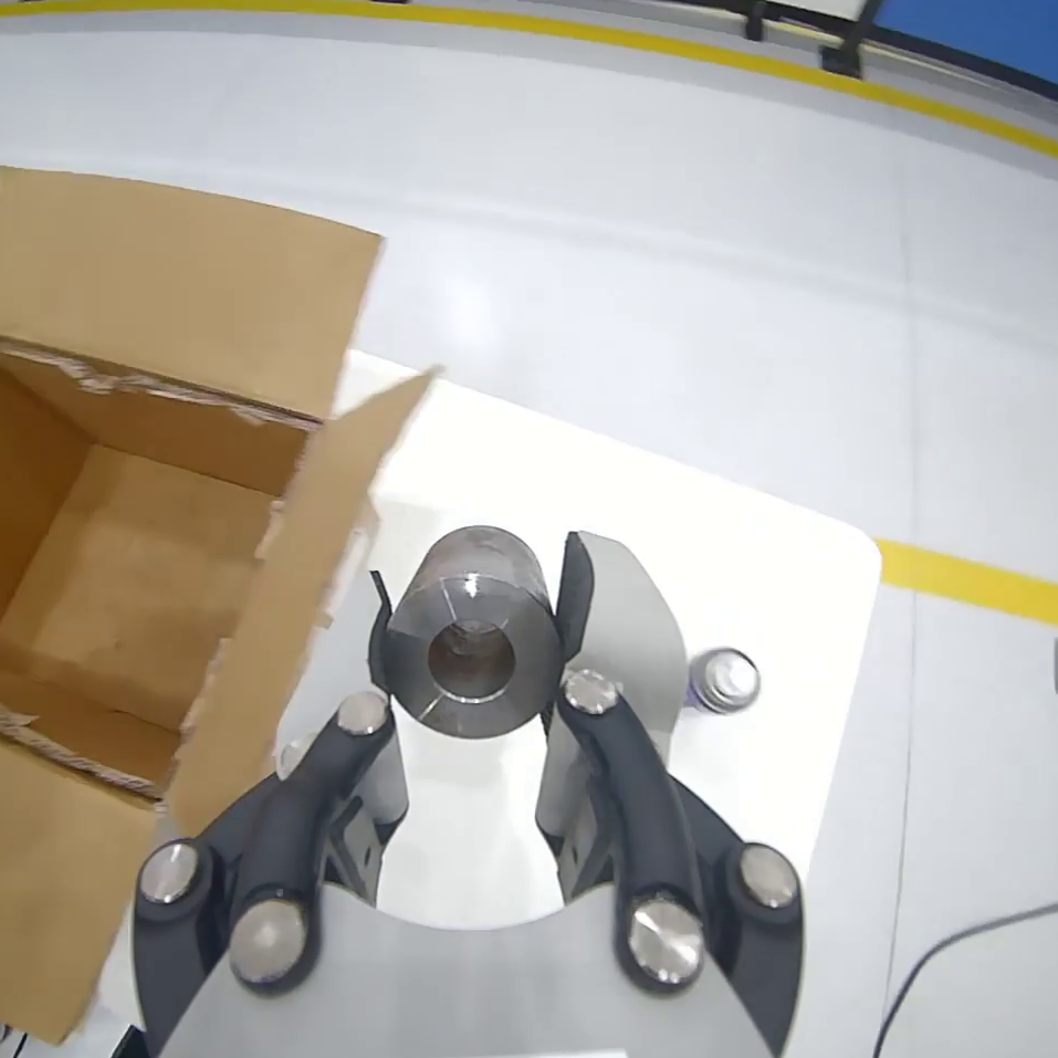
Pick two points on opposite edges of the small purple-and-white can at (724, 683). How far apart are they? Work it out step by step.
Physical span ≈ 4.3 cm
Opposite edges: (721, 714), (728, 647)
Apparent span = √((728 - 721)² + (714 - 647)²) = 67 px
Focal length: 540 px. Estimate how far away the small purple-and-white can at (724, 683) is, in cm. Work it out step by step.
Depth = focal length · physical span / apparent span = 540 · 4.3 / 67 = 34.7 cm
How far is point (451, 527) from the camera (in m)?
0.470
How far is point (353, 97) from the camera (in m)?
1.625
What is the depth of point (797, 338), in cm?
126.8
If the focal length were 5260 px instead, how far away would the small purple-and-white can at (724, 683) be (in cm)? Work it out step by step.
Depth = focal length · physical span / apparent span = 5260 · 4.3 / 67 = 337.6 cm
